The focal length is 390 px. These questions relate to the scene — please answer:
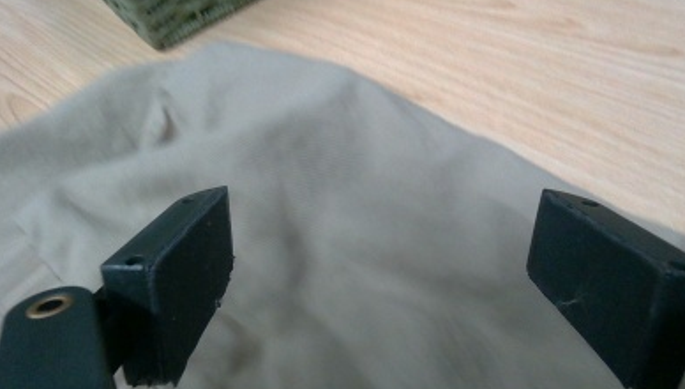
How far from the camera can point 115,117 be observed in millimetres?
161

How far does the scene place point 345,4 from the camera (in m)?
0.241

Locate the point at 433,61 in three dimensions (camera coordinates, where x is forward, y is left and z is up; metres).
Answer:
(0.202, -0.048, 0.070)

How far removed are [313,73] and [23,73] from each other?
0.212 meters

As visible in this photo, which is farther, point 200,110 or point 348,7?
point 348,7

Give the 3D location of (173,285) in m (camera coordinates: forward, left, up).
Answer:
(0.069, 0.030, -0.016)

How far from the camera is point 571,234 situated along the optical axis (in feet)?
0.268

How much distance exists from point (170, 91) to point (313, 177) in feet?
0.241

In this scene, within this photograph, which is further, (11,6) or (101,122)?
(11,6)

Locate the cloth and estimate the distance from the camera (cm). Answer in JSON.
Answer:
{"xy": [348, 244], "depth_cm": 13.4}

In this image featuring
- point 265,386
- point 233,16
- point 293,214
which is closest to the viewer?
point 265,386

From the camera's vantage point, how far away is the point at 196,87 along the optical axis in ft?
0.516

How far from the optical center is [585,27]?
0.658 ft

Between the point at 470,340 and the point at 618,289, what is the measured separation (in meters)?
0.058

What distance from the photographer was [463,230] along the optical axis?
13.4cm

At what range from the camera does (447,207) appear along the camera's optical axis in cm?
13.6

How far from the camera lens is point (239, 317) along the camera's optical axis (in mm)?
127

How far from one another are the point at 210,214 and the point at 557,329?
0.107m
